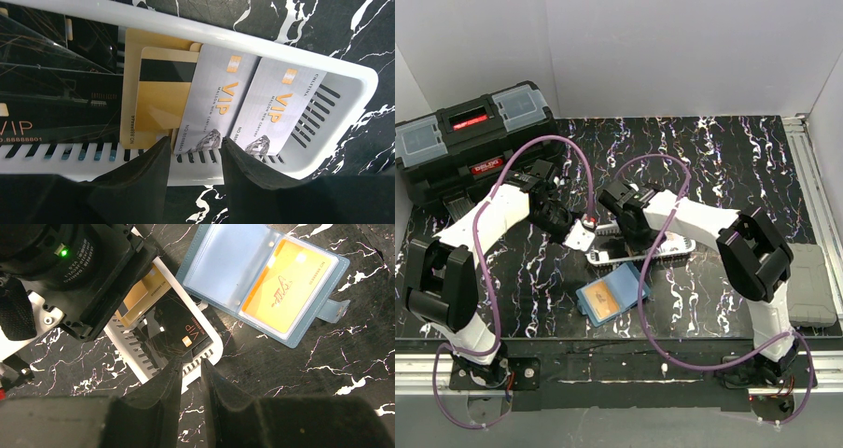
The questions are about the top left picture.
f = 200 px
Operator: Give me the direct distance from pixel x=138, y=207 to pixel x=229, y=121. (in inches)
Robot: approximately 3.6 in
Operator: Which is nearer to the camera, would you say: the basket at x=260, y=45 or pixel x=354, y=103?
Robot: the basket at x=260, y=45
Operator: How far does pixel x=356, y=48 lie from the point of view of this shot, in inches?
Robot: approximately 6.5 in
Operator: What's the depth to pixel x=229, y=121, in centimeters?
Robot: approximately 15.0 cm
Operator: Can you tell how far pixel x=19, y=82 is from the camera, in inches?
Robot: approximately 4.4 in
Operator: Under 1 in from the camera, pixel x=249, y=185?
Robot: no
